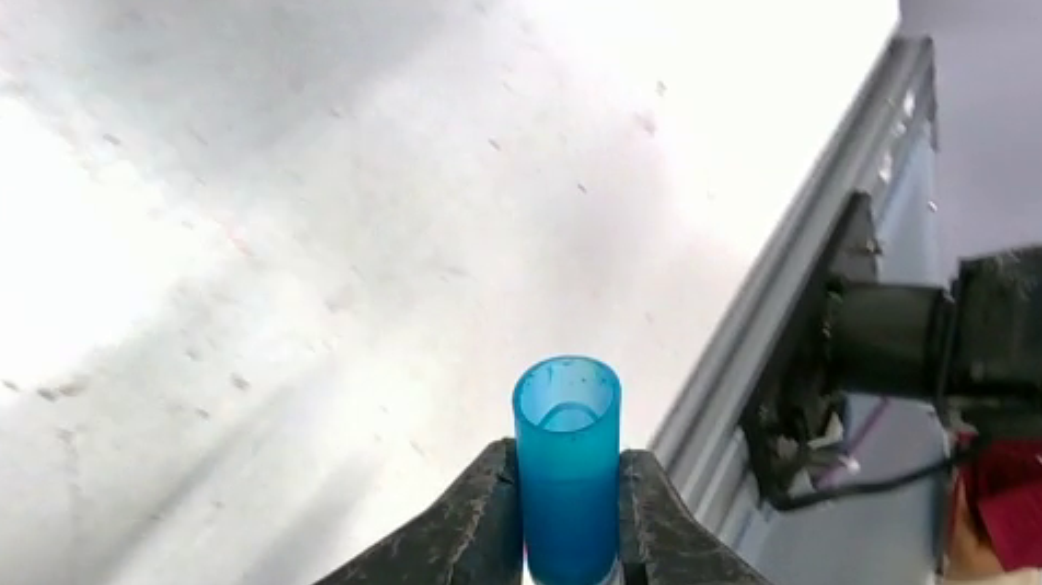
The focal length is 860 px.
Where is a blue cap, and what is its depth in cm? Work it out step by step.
Pixel: (563, 395)
Edge pixels: (519, 476), (616, 476)
Size in pixels = 616 - 519 = 97 px
True size: about 1.4 cm
Depth = focal length * true size / size in pixels = 860 * 1.4 / 97 = 12.4 cm
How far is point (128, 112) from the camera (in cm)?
14.4
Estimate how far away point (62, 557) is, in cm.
14.2
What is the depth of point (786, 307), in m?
0.433
